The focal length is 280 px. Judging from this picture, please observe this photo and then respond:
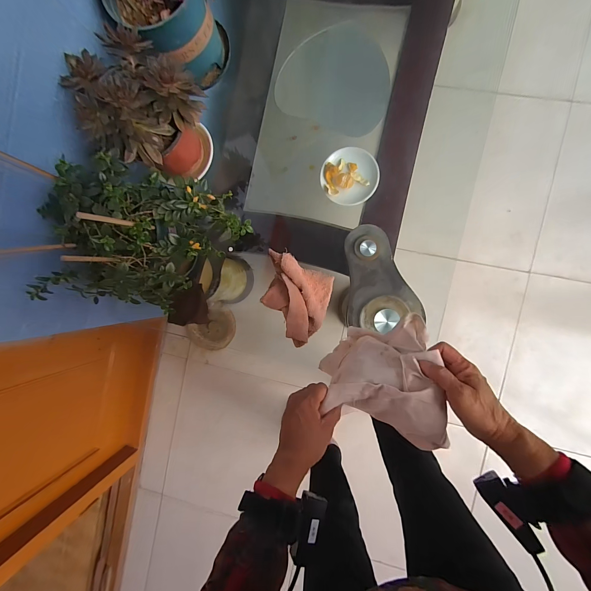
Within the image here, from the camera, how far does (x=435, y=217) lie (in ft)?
3.405

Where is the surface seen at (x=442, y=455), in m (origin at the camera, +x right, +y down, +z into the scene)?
(0.426, 0.464, 0.804)

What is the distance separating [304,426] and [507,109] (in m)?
1.233

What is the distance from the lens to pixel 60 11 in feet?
1.591

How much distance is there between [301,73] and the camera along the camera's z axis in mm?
857

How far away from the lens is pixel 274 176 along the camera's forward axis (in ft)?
2.818

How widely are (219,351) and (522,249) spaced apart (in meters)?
1.235

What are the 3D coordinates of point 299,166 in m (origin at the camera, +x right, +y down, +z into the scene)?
(0.012, -0.396, 0.848)

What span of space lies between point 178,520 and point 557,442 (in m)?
1.573

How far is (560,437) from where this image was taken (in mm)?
1017

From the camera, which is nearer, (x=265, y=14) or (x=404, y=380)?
(x=404, y=380)

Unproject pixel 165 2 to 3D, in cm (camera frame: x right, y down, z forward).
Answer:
(-25.0, -56.5, 53.3)

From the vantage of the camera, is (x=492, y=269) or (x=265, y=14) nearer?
(x=265, y=14)

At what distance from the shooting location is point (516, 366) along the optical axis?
1.038 metres

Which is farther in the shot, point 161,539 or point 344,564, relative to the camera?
point 161,539

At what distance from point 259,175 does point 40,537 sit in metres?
1.262

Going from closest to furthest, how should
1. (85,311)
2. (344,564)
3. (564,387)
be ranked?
1. (344,564)
2. (85,311)
3. (564,387)

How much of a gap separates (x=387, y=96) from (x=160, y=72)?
0.666 m

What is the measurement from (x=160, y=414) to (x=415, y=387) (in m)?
1.215

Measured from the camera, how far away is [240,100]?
0.892 metres

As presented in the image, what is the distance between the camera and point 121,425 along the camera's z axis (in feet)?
3.735

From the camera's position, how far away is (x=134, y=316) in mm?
798

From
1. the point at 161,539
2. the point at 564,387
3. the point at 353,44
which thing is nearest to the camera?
the point at 353,44
